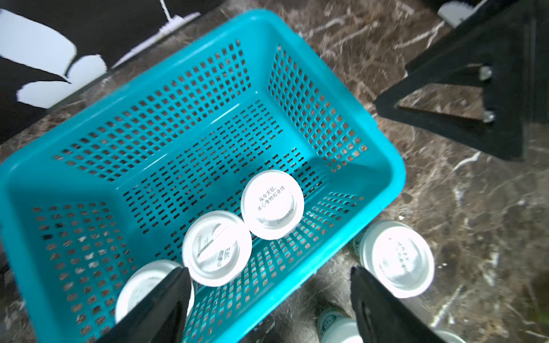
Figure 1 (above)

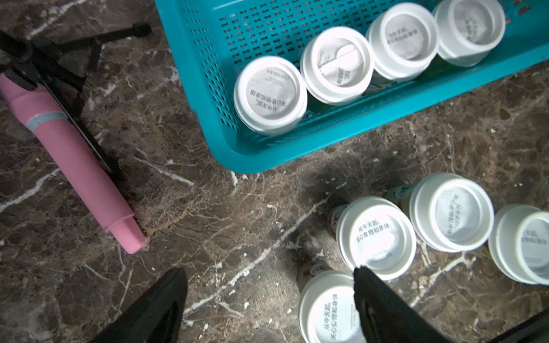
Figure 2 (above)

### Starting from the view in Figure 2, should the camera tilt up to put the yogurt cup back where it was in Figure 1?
yes

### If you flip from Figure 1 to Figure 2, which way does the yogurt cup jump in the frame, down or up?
up

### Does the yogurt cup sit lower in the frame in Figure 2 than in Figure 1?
no

